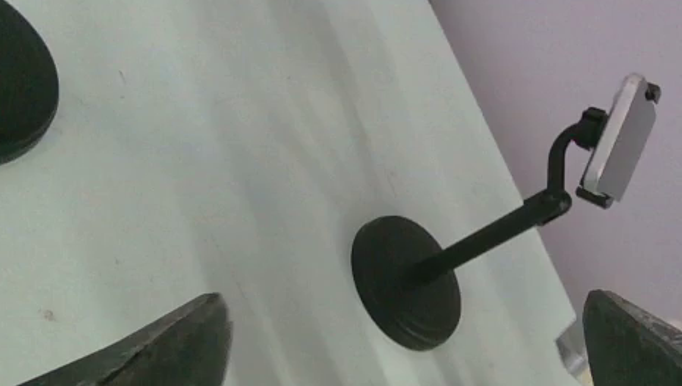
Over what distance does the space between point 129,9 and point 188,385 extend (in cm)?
37.8

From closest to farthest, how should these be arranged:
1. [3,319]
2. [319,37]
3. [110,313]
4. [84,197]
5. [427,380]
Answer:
1. [3,319]
2. [110,313]
3. [84,197]
4. [427,380]
5. [319,37]

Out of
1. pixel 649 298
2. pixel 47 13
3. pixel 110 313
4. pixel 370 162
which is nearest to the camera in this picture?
pixel 110 313

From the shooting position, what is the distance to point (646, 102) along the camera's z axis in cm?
37.3

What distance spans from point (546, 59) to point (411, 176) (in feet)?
1.051

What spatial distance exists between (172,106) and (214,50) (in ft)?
0.253

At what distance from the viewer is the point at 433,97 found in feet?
2.312

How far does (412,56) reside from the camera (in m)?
0.717

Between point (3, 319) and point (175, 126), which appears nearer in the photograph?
point (3, 319)

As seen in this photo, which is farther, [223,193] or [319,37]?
[319,37]

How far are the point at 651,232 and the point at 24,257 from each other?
0.651 meters

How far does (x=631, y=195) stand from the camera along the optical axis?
0.725 m

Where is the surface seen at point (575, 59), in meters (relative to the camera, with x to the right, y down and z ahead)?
(0.294, -0.167, 0.769)

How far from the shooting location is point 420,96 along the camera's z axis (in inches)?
27.00

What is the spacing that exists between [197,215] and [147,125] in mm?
64

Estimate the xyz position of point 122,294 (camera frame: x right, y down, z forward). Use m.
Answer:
(-0.113, 0.054, 0.341)

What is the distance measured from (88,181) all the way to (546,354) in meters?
0.459

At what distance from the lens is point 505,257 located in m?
0.645

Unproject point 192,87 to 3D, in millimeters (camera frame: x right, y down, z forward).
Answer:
(-100, -72, 452)

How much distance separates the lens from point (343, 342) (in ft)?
1.415

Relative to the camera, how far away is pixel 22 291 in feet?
1.015

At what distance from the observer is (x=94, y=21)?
422 millimetres

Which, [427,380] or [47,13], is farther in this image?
[427,380]
